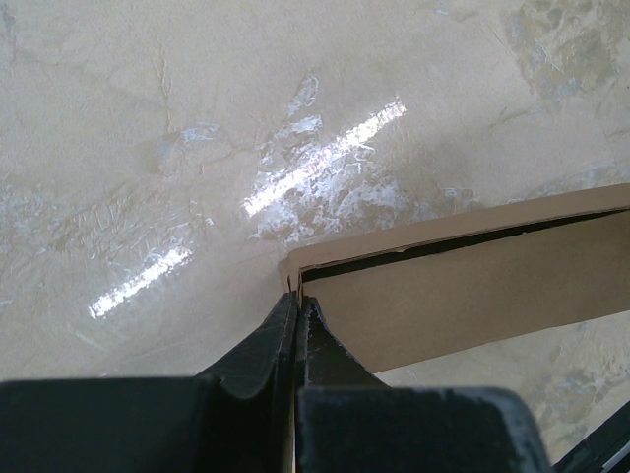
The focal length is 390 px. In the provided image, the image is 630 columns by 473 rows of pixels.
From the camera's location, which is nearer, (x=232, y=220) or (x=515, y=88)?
(x=232, y=220)

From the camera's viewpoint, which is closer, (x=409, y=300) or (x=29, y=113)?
(x=409, y=300)

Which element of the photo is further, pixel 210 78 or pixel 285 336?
pixel 210 78

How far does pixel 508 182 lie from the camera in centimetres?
28.0

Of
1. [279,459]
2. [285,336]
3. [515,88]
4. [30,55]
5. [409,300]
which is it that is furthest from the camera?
[515,88]

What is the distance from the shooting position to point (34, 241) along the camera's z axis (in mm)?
238

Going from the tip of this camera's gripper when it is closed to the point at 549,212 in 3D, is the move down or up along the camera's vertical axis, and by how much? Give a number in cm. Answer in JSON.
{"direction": "up", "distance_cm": 3.7}

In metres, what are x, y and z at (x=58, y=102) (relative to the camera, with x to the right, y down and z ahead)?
(-0.166, -0.086, 0.240)

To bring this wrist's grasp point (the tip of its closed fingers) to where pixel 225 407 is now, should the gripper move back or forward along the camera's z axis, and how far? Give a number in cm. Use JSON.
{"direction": "back", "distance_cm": 10.7}

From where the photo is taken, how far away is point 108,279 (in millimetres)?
244

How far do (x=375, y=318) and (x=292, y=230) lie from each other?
10.8cm

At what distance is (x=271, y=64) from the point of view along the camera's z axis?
0.843 ft

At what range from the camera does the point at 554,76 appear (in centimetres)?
28.4

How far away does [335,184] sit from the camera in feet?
0.863

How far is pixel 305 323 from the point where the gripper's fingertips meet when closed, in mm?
39

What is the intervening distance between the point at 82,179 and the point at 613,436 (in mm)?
429

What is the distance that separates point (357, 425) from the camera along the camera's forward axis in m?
0.031

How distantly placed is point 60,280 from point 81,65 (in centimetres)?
13.7

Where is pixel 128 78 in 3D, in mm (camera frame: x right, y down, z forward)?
(-125, -104, 245)

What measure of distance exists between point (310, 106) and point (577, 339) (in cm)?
26.2

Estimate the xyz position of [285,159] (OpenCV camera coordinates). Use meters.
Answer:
(-0.024, -0.054, 0.259)

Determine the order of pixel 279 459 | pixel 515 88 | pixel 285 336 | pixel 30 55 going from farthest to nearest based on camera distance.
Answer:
pixel 515 88 → pixel 30 55 → pixel 285 336 → pixel 279 459

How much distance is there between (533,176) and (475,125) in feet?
0.190

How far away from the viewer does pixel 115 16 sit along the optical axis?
0.244m

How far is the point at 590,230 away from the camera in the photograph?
7.14 inches

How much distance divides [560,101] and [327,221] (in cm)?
19.9

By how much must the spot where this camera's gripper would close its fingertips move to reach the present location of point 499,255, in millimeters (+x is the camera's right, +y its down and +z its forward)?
(90, -17, 27)
